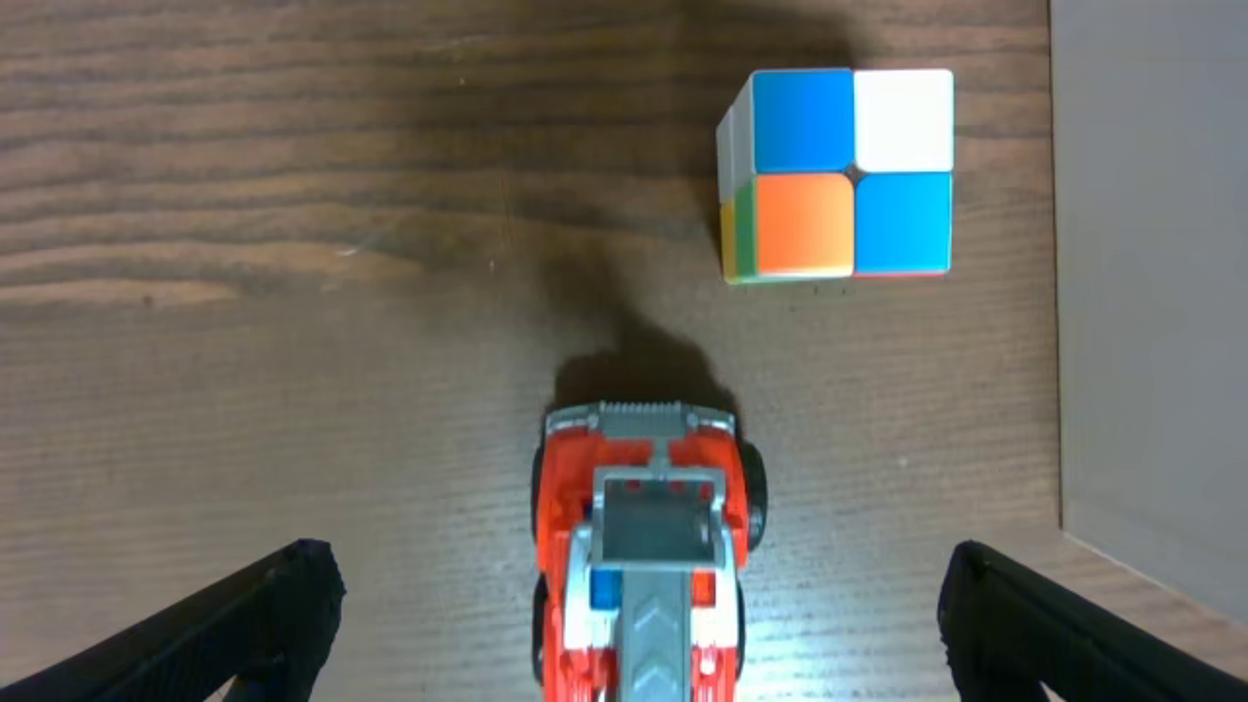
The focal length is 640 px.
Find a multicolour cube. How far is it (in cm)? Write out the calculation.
Pixel: (833, 135)
Edges: (833, 68), (840, 275)
Span in pixels = sqrt((840 - 833)^2 + (275 - 68)^2) = 207 px
True span ≈ 5.0 cm
Depth = focal length * true span / span in pixels = 640 * 5.0 / 207 = 15.5 cm
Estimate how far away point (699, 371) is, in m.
0.21
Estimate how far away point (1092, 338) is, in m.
0.19
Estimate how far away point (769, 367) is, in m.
0.21
